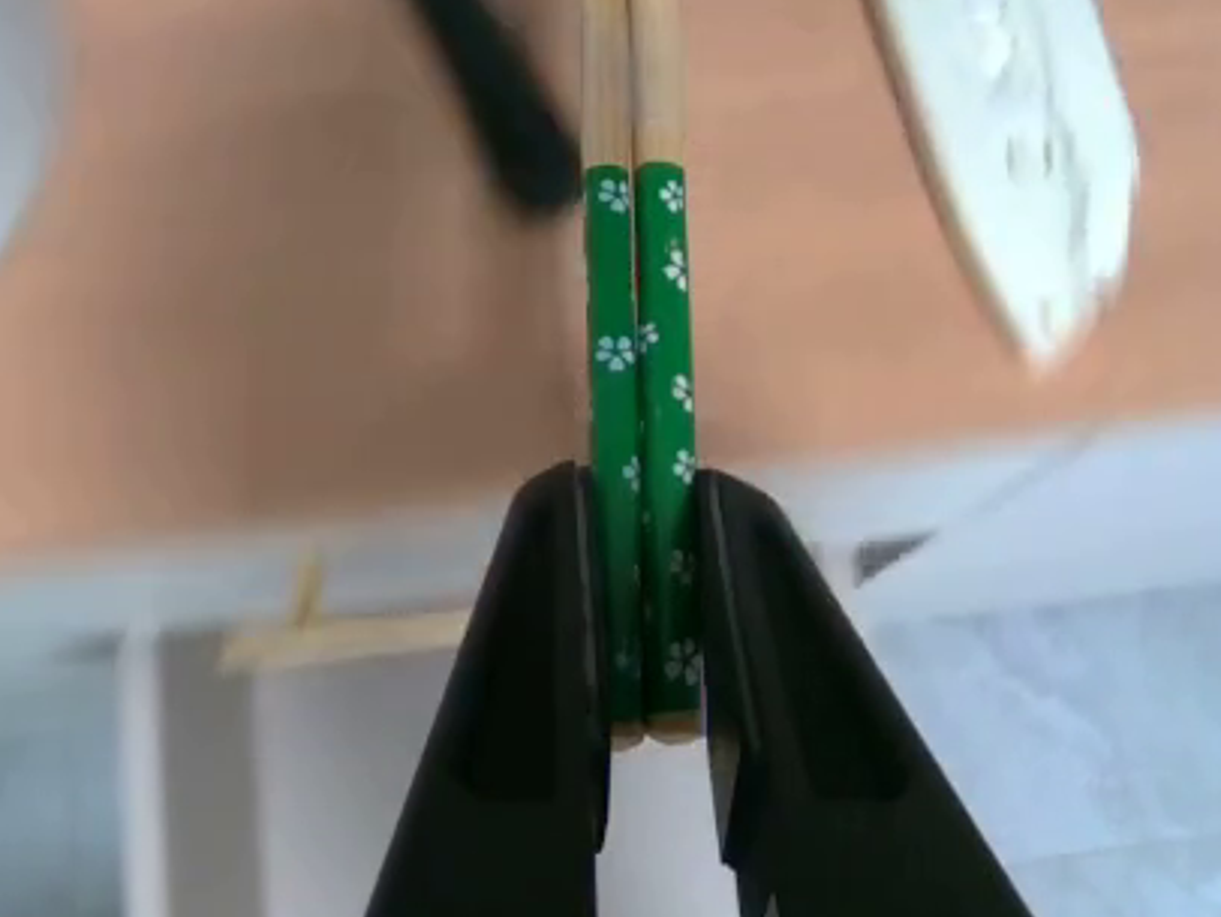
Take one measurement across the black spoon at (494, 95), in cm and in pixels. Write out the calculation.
Real span ≈ 1.7 cm
Edges: (464, 109), (538, 76)
Span in the image = √((538 - 464)² + (109 - 76)²) = 81 px
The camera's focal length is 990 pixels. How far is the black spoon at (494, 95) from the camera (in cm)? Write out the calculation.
Distance from the camera = focal length · real span / span in the image = 990 · 1.7 / 81 = 20.8 cm
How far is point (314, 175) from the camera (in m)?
0.207
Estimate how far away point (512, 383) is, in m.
0.198
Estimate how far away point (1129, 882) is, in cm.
85.3
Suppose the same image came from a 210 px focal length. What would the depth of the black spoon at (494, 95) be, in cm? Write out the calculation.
Distance from the camera = focal length · real span / span in the image = 210 · 1.7 / 81 = 4.4 cm
